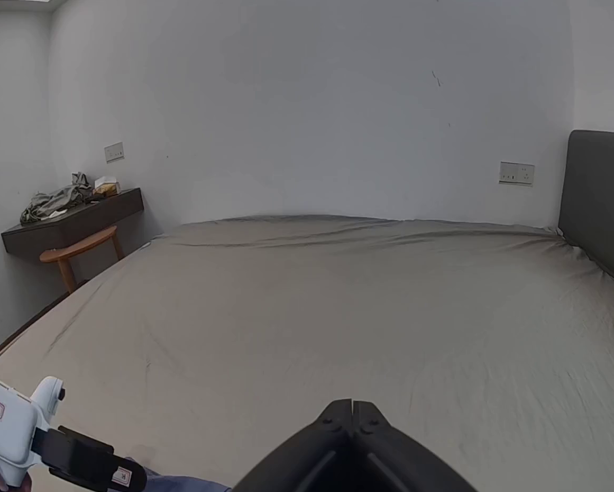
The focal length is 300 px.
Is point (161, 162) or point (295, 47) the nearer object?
point (295, 47)

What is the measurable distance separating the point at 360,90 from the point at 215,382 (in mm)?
1222

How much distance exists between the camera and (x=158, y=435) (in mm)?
397

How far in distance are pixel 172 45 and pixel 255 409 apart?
1720 millimetres

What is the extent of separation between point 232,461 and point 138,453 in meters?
0.167

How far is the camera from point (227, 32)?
1.231 m

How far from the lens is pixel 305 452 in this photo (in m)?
0.072

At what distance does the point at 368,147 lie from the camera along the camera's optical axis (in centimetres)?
127.9

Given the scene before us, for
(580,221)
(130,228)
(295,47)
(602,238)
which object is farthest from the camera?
(130,228)

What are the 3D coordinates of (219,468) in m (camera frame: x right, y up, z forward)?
(-0.138, -0.309, 0.342)

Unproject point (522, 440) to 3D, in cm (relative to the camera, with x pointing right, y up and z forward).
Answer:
(31.3, -28.5, 30.2)

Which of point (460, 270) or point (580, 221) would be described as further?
point (580, 221)

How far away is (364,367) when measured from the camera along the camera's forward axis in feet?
1.690

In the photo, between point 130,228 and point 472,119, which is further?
point 130,228

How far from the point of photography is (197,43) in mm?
1280

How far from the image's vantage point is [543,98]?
3.173ft

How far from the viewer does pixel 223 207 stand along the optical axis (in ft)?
5.126

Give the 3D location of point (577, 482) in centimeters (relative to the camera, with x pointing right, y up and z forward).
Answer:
(36.2, -31.9, 20.1)

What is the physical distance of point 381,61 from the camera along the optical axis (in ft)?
3.703

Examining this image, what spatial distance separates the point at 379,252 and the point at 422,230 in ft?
0.992

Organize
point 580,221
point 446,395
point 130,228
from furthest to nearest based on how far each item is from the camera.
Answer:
point 130,228, point 580,221, point 446,395

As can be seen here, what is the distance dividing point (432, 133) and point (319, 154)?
0.513 m

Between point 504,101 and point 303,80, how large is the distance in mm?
896
